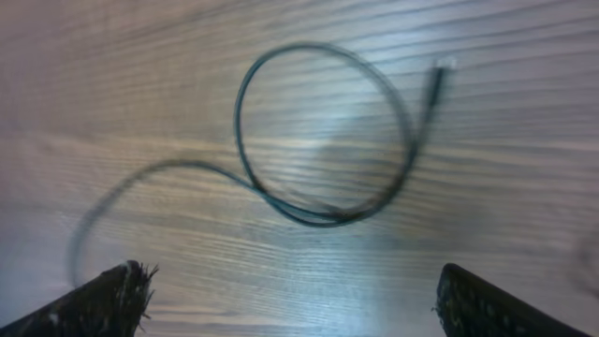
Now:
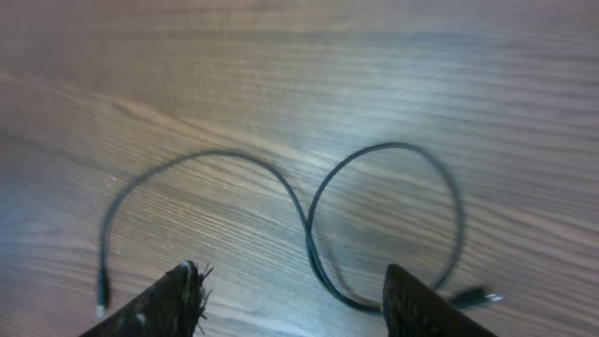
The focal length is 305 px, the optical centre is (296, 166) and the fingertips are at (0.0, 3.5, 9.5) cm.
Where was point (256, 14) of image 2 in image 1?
[133, 15]
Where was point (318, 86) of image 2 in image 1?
[215, 69]
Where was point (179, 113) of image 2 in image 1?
[97, 137]
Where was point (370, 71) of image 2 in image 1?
[261, 35]
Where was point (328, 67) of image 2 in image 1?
[219, 45]
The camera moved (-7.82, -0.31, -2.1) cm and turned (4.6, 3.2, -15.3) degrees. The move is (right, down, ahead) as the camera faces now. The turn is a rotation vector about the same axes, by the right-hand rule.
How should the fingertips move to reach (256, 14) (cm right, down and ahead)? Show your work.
Same point in image 1: (133, 15)
Lens distortion: small
With the camera's turn undone = (133, 15) rotated by (-4.6, -3.2, 15.3) degrees = (160, 2)
Shift in x = 160 − 256 = -96 px
Pixels from centre = 160 − 296 = -136 px
Depth = (focal length × move right − pixels from centre × move ahead) / shift = (305 × (-7.82) − (-136) × (-2.1)) / (-96) = (-2385.1 − 285.6) / (-96) = -2670.7 / (-96) = 27.8 cm
Right of the camera ≈ -3.7 cm
Down from the camera ≈ -14.0 cm
From the fingertips = (right, down, depth) − fingertips = (-3.7, -14.0, 27.8) − (0.0, 3.5, 9.5) = (-3.7, -17.5, 18.3) cm
Is that point where the fingertips would close? no
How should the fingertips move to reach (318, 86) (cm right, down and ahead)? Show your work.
Same point in image 1: (215, 69)
Lens distortion: small
With the camera's turn undone = (215, 69) rotated by (-4.6, -3.2, 15.3) degrees = (224, 74)
Shift in x = 224 − 318 = -94 px
Pixels from centre = 224 − 296 = -72 px
Depth = (focal length × move right − pixels from centre × move ahead) / shift = (305 × (-7.82) − (-72) × (-2.1)) / (-94) = (-2385.1 − 151.2) / (-94) = -2536.3 / (-94) = 27.0 cm
Right of the camera = (x − centre x) × depth / focal length = (318 − 296) × 27.0 / 305 = 1.9 cm
Down from the camera = (y − centre y) × depth / focal length = (86 − 166) × 27.0 / 305 = -7.1 cm
From the fingertips = (right, down, depth) − fingertips = (1.9, -7.1, 27.0) − (0.0, 3.5, 9.5) = (1.9, -10.6, 17.5) cm
Is that point where the fingertips would close? no
